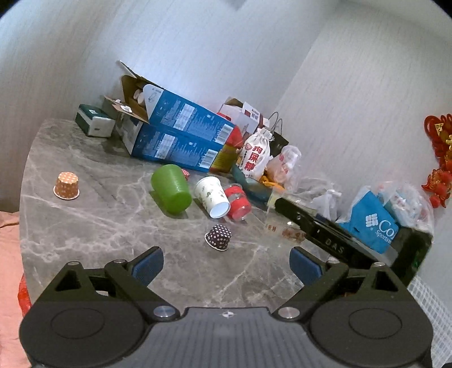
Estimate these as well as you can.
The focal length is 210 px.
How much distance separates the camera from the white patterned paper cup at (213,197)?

46.4 cm from the camera.

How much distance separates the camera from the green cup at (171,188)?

38.8 cm from the camera.

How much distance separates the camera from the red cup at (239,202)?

51.2 cm from the camera.

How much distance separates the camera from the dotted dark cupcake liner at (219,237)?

37.6 cm from the camera.

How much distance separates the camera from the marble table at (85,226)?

24.9 cm from the camera.

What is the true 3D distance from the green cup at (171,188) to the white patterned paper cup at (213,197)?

10.9 cm

